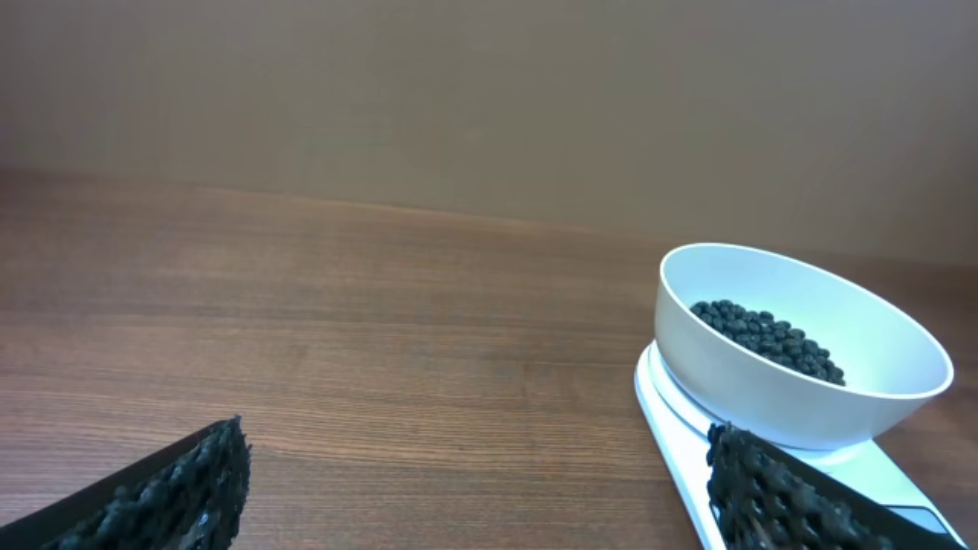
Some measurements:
* **required vertical TCP shift to the scale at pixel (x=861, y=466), wrist frame:** down: 0.173 meters
* **forward distance from the fingertips along the approach axis to the scale:** 0.156 meters
* **axial distance tip to the white bowl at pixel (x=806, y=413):** 0.129 meters
* **the white bowl offset from gripper (L/R):** right: 0.166 meters
* **the scale lateral offset from jaws:** right: 0.235 meters
